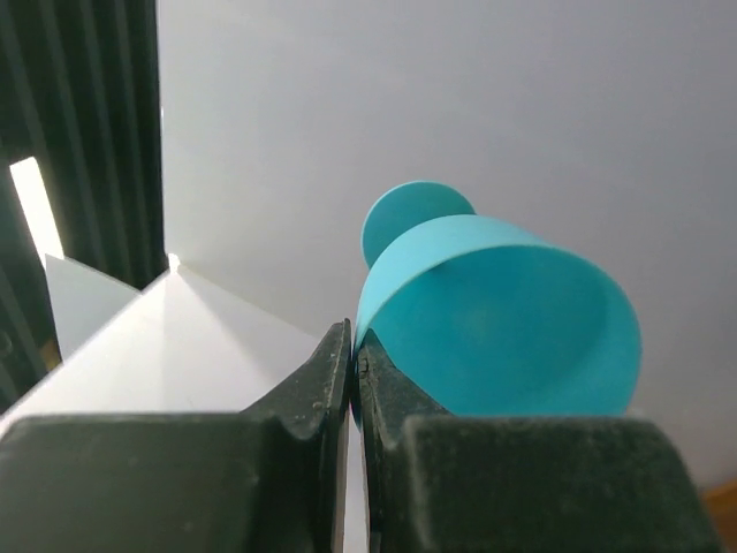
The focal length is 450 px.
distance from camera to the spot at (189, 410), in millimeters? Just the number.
567

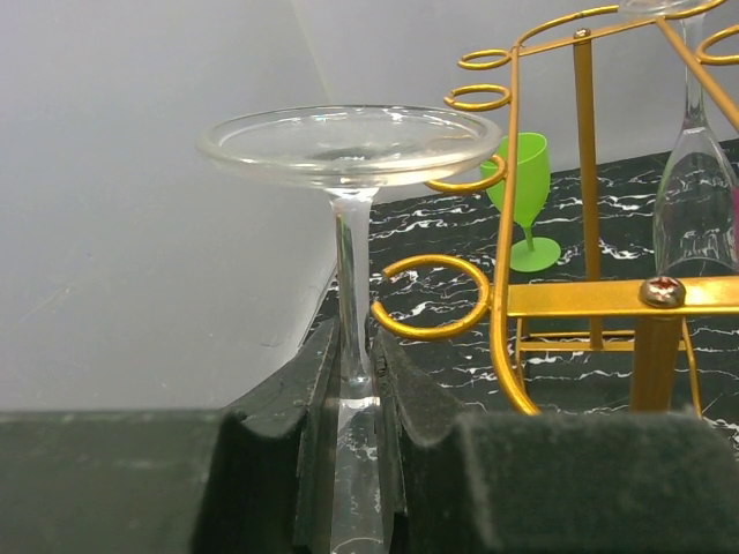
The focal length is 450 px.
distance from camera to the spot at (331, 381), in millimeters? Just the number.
108

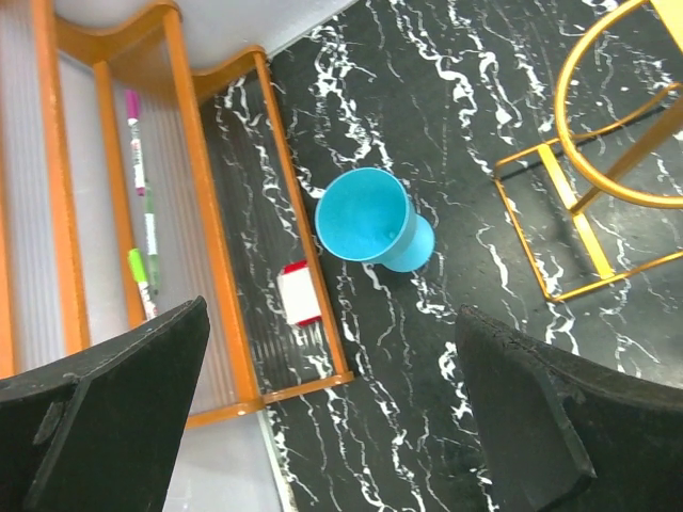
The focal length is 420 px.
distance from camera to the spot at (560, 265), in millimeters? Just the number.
447

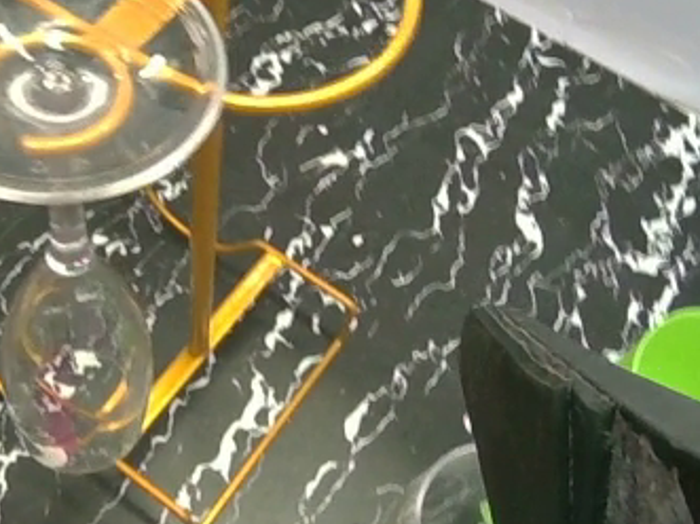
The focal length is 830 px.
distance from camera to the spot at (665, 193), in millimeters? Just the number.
623

